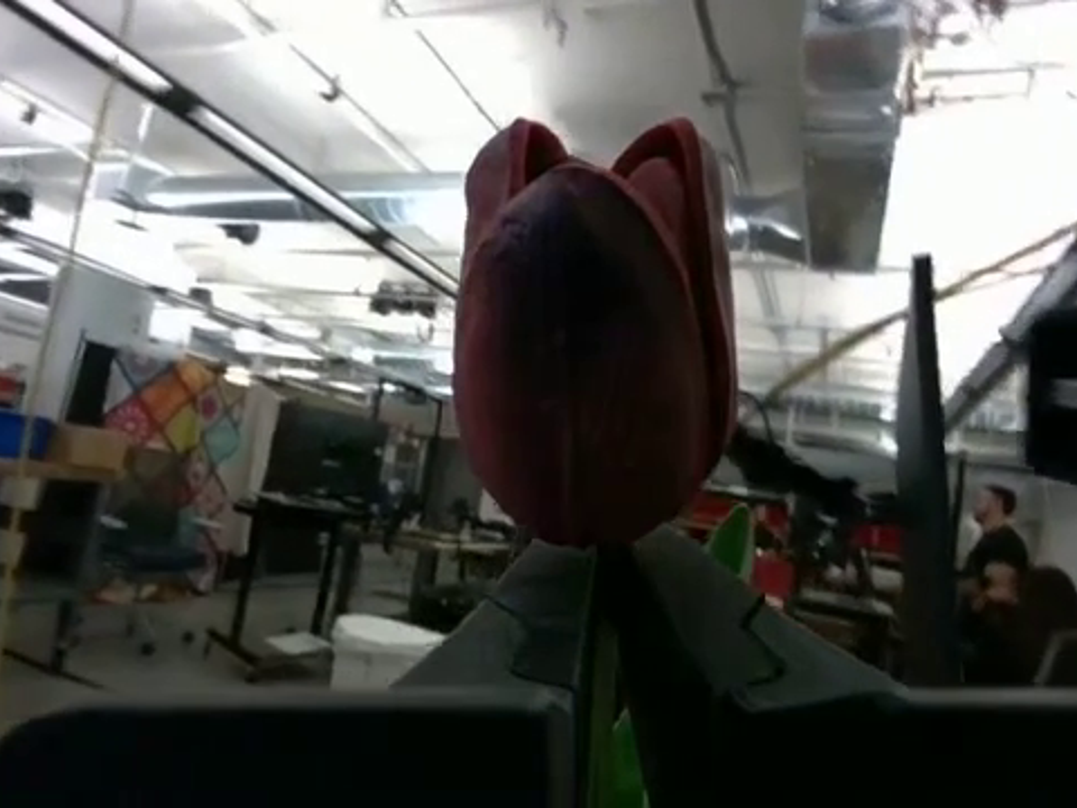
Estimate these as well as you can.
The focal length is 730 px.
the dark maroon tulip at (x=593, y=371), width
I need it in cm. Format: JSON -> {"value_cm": 3.0}
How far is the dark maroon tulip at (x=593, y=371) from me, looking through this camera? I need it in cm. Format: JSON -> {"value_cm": 7.2}
